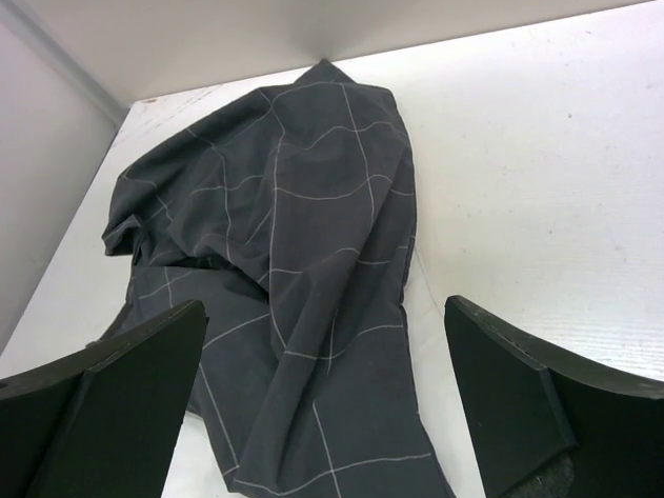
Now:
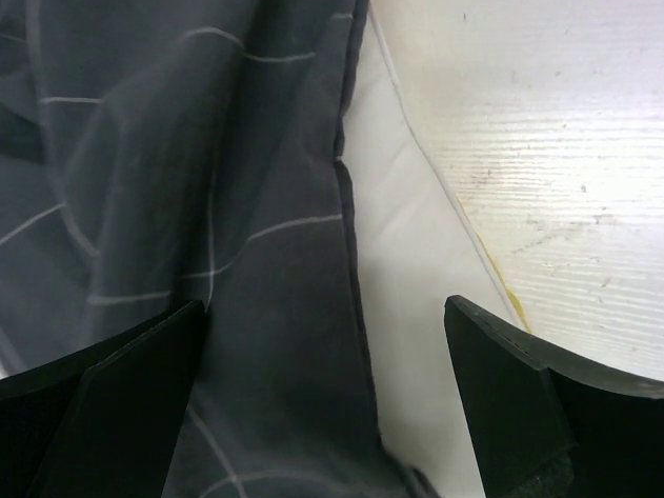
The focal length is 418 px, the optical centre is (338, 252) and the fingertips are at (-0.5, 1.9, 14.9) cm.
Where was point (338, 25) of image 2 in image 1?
[401, 251]
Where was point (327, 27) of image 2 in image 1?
[396, 251]
